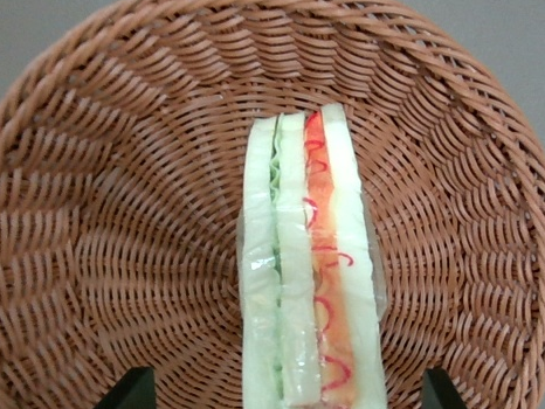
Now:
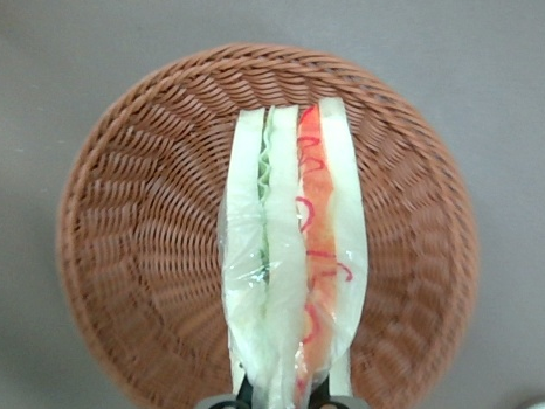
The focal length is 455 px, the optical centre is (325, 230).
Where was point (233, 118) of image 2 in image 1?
[223, 90]
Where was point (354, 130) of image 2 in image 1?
[394, 111]
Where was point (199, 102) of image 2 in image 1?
[176, 60]
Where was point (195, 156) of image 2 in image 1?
[168, 140]
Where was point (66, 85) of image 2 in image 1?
out of view
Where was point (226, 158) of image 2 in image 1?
[211, 144]
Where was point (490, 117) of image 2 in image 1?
out of view
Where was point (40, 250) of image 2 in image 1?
out of view
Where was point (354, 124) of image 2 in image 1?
[396, 102]
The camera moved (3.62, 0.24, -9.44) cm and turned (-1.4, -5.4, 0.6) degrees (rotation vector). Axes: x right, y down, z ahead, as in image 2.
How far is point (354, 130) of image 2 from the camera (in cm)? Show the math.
Match in image 1: (394, 111)
Lens distortion: small
Corrected for the turn = (394, 111) rotated by (1.4, 5.4, -0.6) degrees = (438, 96)
Disparity in x = 438 - 354 = 84 px
Pixels from centre = 438 - 325 = 113 px
Depth = (focal length * move right - pixels from centre * move ahead) / disparity = (455 * 3.62 - 113 * (-9.44)) / 84 = (1647.1 - (-1066.72)) / 84 = 2713.82 / 84 = 32.3 cm
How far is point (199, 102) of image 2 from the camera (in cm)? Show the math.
Match in image 1: (176, 60)
Lens distortion: small
Corrected for the turn = (176, 60) rotated by (1.4, 5.4, -0.6) degrees = (219, 53)
Disparity in y = 53 - 102 = -49 px
Pixels from centre = 53 - 230 = -177 px
Depth = (focal length * move down - pixels from centre * move ahead) / disparity = (455 * 0.24 - (-177) * (-9.44)) / (-49) = (109.2 - 1670.88) / (-49) = -1561.68 / (-49) = 31.9 cm
